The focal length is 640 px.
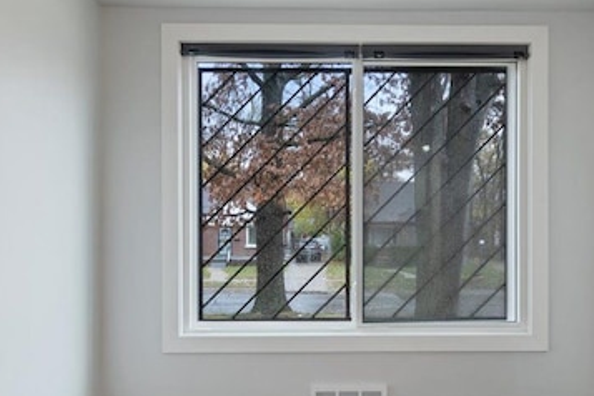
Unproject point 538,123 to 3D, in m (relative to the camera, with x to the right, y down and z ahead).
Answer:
(1.28, -0.39, 3.38)

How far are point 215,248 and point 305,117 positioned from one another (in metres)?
0.87

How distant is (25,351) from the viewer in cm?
259

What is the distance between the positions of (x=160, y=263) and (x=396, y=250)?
1264 millimetres

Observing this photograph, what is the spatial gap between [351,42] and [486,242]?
1.30 metres

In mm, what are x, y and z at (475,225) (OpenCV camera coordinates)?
(984, 152, 3499)

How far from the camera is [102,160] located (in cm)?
346

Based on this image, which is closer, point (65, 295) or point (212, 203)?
point (65, 295)

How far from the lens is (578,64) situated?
3.41 meters

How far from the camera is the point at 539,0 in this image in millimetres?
3278

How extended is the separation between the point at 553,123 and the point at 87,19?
2.44 m

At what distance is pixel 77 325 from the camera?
3.12 metres

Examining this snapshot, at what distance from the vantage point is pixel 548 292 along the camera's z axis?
3334 mm

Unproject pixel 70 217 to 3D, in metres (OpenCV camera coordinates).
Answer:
(-1.04, 0.09, 3.06)

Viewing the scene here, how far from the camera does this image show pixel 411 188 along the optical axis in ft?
11.5

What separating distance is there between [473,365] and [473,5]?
1.88m

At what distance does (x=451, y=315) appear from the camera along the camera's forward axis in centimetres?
347

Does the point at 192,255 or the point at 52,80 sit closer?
the point at 52,80

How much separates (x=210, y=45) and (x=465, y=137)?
1.45 m

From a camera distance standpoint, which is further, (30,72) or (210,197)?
(210,197)

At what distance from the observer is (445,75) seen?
353 centimetres
